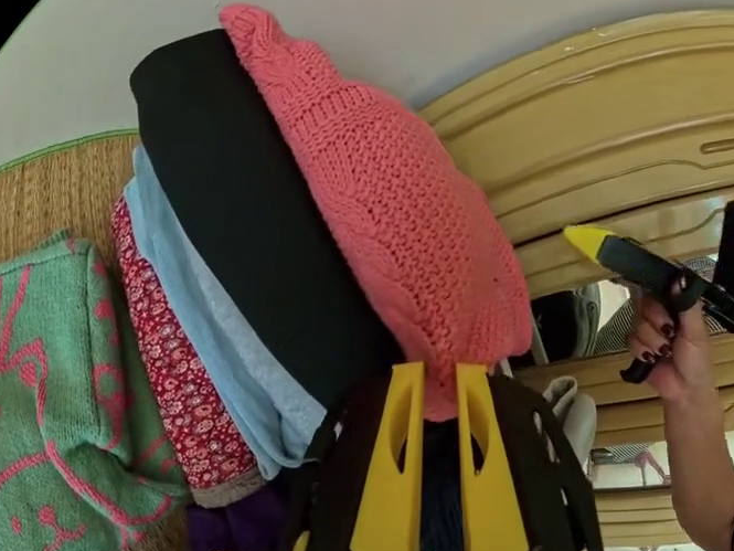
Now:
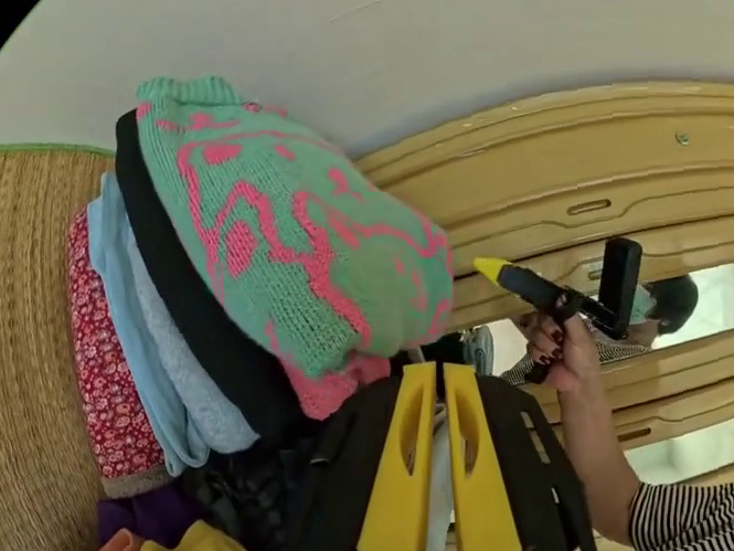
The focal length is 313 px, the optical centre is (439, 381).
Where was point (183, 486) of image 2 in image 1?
[281, 485]
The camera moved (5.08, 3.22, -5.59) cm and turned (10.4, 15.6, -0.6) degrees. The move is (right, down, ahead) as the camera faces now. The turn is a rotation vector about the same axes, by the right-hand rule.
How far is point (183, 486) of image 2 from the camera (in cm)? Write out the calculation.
Match in image 1: (281, 485)
Lens distortion: too large to triangulate
Depth: about 26.1 cm
